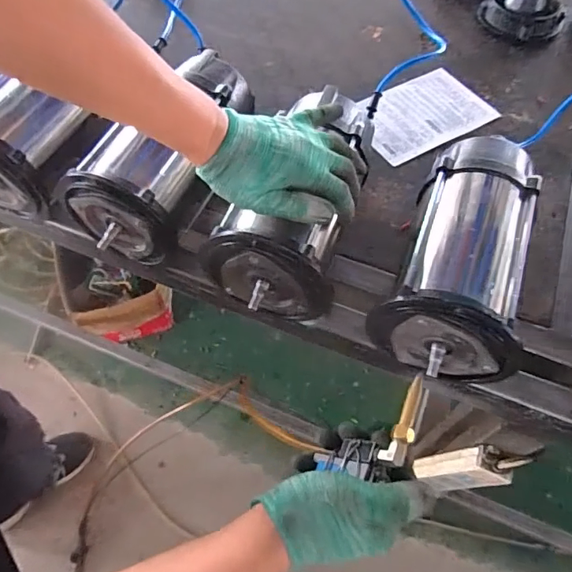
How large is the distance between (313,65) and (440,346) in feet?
1.867

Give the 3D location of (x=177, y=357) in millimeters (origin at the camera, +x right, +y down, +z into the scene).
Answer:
(-314, 206, 1386)

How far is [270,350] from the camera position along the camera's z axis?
137.1cm

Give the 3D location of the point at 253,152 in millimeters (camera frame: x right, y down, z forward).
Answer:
(-28, -114, 410)

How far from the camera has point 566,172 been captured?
67.3cm

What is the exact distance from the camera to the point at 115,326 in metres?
1.297

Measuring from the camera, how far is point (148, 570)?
323 mm

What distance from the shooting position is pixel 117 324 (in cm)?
129.2

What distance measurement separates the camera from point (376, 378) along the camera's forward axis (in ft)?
4.123

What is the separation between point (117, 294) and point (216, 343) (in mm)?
308

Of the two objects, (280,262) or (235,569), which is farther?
(280,262)

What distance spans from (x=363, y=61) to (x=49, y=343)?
1129 millimetres

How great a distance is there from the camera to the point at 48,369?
4.421 ft

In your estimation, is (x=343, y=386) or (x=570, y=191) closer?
(x=570, y=191)

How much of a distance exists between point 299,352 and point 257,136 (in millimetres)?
988

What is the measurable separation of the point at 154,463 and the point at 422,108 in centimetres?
104.7

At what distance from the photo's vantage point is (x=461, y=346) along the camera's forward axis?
1.464ft

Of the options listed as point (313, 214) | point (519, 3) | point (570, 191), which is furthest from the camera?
point (519, 3)

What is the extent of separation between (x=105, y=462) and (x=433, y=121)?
42.91 inches

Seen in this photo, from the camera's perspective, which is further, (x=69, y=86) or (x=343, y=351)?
(x=343, y=351)

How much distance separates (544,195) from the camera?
0.649 metres

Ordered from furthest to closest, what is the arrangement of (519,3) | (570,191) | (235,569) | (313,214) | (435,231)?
(519,3)
(570,191)
(435,231)
(313,214)
(235,569)

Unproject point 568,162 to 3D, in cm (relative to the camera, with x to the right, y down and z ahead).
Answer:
(40.2, -17.5, 68.1)
